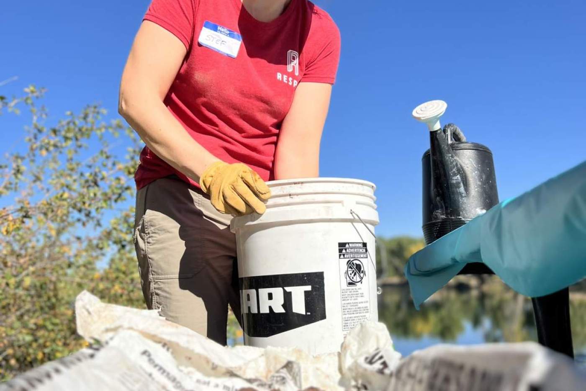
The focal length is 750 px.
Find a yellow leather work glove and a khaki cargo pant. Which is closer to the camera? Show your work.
Yellow leather work glove: at (235, 189), depth: about 159.1 cm
Khaki cargo pant: at (186, 257), depth: about 184.3 cm
Compare the depths: 159.1 < 184.3
Closer: yellow leather work glove
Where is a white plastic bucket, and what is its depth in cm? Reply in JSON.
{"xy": [308, 264], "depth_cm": 157.4}
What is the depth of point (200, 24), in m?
1.78
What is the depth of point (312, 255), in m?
1.58
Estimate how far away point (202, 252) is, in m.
1.84
